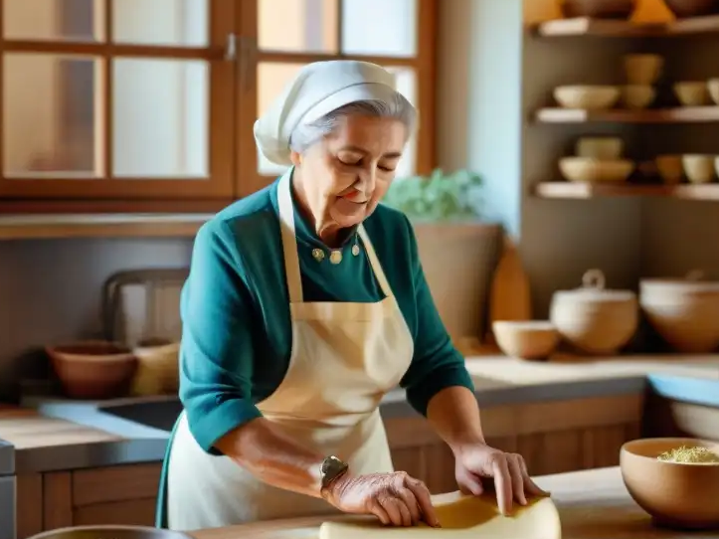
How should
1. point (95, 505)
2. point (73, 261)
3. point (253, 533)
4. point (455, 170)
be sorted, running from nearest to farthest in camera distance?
point (253, 533), point (95, 505), point (73, 261), point (455, 170)

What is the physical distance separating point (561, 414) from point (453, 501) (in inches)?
69.9

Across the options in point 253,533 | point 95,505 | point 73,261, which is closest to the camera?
point 253,533

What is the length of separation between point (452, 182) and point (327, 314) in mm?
2161

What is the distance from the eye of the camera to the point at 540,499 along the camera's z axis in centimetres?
230

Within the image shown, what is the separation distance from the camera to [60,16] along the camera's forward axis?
419 centimetres

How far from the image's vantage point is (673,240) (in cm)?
490

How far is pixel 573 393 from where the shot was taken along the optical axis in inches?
160

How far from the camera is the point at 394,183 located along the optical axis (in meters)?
4.66

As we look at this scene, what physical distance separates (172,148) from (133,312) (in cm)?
60

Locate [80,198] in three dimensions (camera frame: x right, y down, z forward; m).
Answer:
(-0.80, -0.20, 4.23)

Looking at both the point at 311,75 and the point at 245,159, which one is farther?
the point at 245,159

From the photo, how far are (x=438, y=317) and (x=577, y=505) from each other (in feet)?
1.60

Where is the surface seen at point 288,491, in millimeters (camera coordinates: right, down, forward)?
(-125, 393, 2616)

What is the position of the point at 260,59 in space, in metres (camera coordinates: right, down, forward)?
(-0.30, -0.64, 4.48)

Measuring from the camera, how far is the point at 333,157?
95.2 inches

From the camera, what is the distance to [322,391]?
2.61 metres

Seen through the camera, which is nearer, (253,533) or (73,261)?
(253,533)

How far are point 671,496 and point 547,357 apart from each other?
2.12m

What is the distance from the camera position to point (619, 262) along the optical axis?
4.96 meters

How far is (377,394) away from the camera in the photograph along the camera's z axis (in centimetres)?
272

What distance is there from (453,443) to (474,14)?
2.54 m

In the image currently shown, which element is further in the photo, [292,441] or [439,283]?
[439,283]
